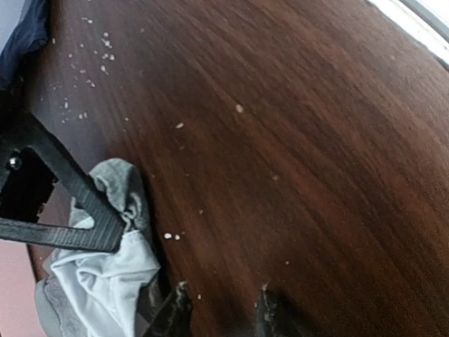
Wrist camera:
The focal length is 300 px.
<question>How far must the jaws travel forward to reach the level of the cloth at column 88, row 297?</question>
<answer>0.014 m</answer>
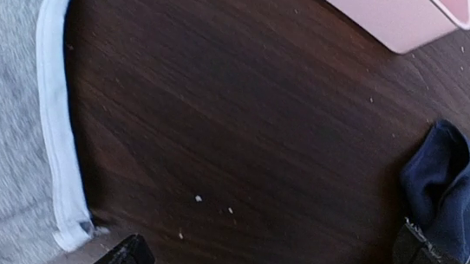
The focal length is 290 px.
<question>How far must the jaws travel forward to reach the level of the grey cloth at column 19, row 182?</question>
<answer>0.027 m</answer>
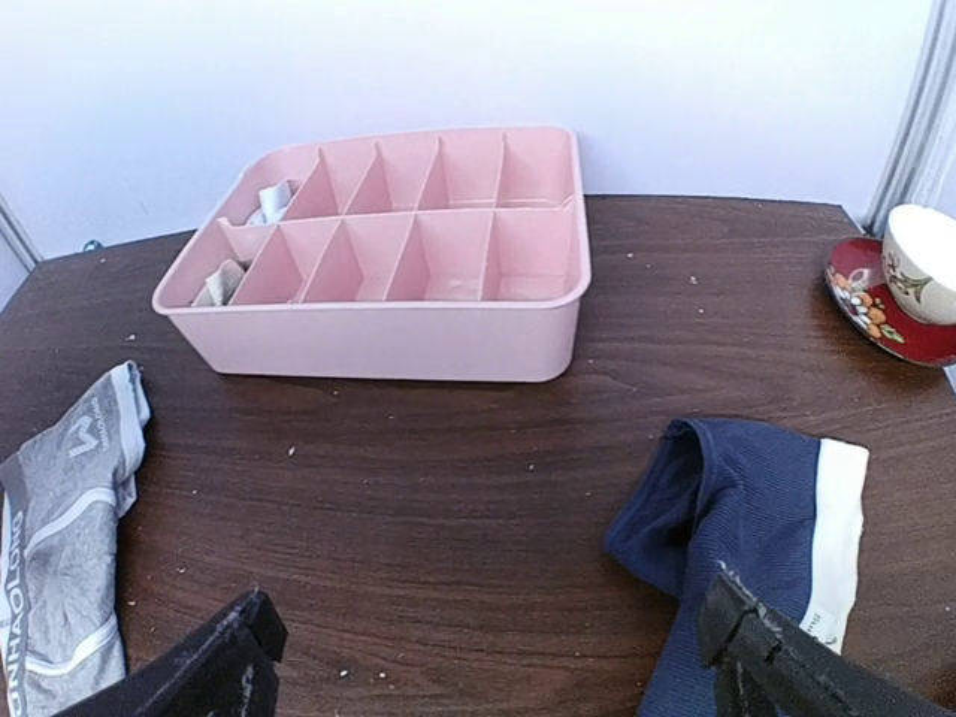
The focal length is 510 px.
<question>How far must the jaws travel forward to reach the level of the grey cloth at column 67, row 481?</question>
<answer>0.167 m</answer>
